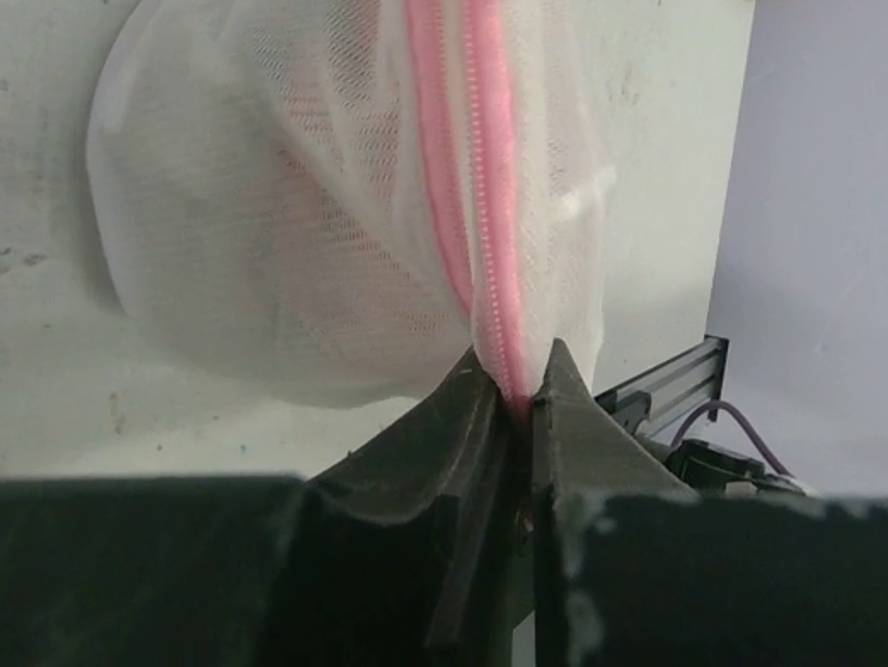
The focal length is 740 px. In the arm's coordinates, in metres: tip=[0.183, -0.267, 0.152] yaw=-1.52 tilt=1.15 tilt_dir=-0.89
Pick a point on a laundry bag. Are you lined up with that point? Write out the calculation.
Laundry bag: at (350, 171)
Spot straight below the gripper: (361, 310)
Gap right in the image ≈ -0.010 m
Gap up in the image ≈ 0.036 m
Image right, in the arm's axes = (cos(yaw), sin(yaw)) = (cos(-1.52), sin(-1.52)) = (0.051, -0.999)
Image up, in the arm's axes = (-sin(yaw), cos(yaw)) = (0.999, 0.051)
Move = gap right · image right + gap up · image up = -0.010 · (0.051, -0.999) + 0.036 · (0.999, 0.051) = (0.035, 0.012) m
New position = tip + move = (0.183, -0.267) + (0.035, 0.012) = (0.218, -0.255) m
Distance to move = √(0.035² + 0.012²) = 0.037 m
Lined up (within 0.02 m)? 0.037 ≥ 0.02, so no
